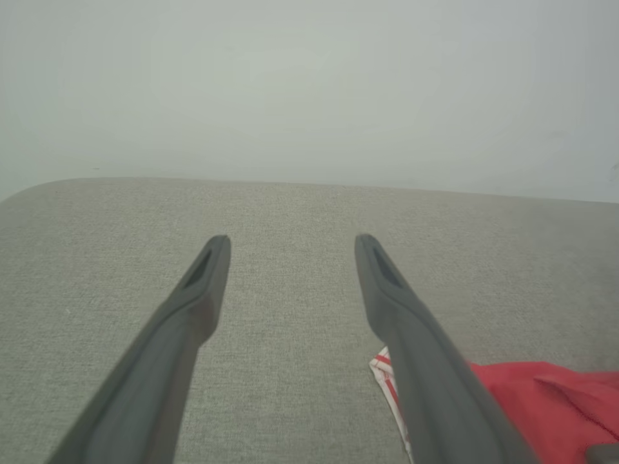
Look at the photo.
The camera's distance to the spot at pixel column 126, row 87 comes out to 53.0 cm.
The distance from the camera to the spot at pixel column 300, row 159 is 62.7 cm.
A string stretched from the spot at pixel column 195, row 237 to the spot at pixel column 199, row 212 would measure 5.4 cm.
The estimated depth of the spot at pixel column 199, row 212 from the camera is 38.0 cm.
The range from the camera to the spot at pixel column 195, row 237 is 33.6 cm.
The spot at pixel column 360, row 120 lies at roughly 59.0 cm from the camera.
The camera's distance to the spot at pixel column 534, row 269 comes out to 33.9 cm.
